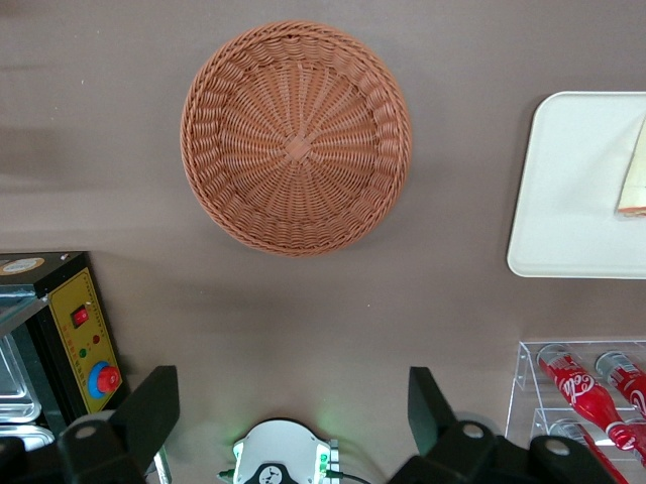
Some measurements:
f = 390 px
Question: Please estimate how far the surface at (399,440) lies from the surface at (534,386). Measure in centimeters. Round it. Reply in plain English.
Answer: That's roughly 27 cm.

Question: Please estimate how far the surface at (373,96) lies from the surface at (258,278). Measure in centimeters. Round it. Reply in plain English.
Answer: That's roughly 32 cm.

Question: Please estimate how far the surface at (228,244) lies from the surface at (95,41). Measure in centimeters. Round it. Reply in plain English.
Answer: That's roughly 32 cm.

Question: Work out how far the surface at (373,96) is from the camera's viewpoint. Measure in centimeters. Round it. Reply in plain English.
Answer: The depth is 50 cm.

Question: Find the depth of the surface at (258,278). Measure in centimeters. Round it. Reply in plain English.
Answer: About 63 cm from the camera.

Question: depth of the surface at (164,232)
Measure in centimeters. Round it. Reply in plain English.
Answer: Close to 60 cm.

